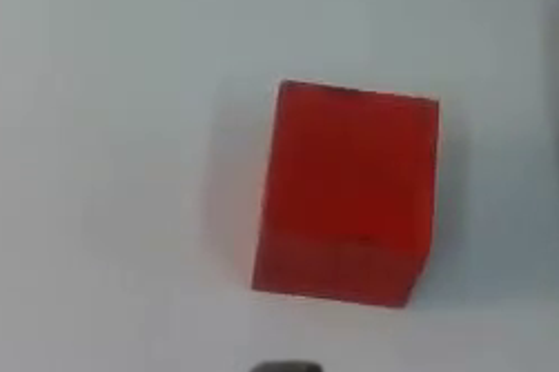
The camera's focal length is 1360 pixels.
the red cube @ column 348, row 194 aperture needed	4.9 centimeters
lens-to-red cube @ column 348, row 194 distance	39.0 centimeters
